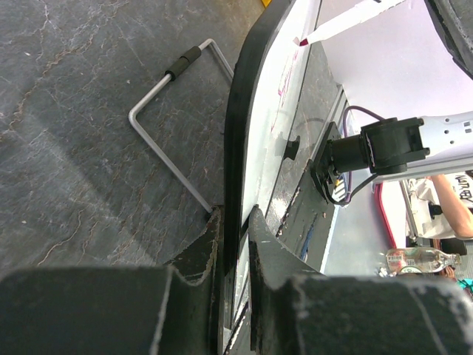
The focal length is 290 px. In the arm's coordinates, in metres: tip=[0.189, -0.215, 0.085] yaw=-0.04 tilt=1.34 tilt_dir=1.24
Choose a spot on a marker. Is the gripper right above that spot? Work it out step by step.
Marker: pixel (363, 11)
Going straight down, the gripper lands at: (142, 232)
Error right in the picture ≈ 0.019 m
Error up in the picture ≈ 0.105 m
Picture right, in the arm's axes = (cos(yaw), sin(yaw)) = (cos(-0.04), sin(-0.04)) = (0.999, -0.040)
Picture up, in the arm's axes = (-sin(yaw), cos(yaw)) = (0.040, 0.999)
Move = error right * picture right + error up * picture up = 0.019 * (0.999, -0.040) + 0.105 * (0.040, 0.999) = (0.023, 0.104) m
Target = tip + move = (0.189, -0.215) + (0.023, 0.104) = (0.212, -0.111) m
Length of the move = sqrt(0.023^2 + 0.104^2) = 0.107 m
Lined up (within 0.02 m)? 0.107 >= 0.02, so no
